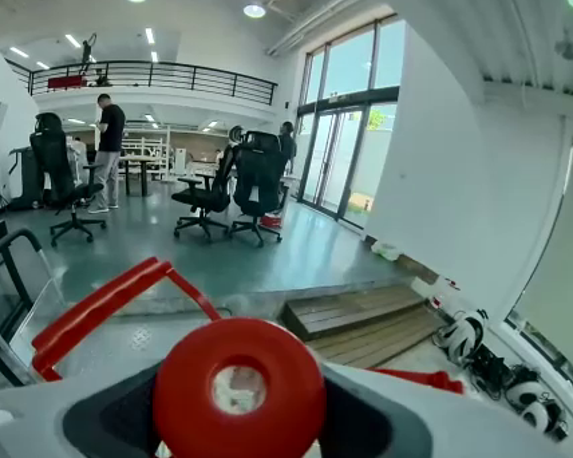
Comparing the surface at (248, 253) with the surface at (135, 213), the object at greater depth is the surface at (135, 213).
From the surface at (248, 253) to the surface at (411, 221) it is 7.6 ft.
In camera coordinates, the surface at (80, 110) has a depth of 12.7 ft.
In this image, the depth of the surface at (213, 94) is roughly 17.2 ft.
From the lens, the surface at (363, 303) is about 5.8 ft away.
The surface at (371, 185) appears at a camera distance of 12.4 ft.
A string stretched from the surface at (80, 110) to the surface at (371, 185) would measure 26.0 ft.
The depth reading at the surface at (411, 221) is 9.1 ft.
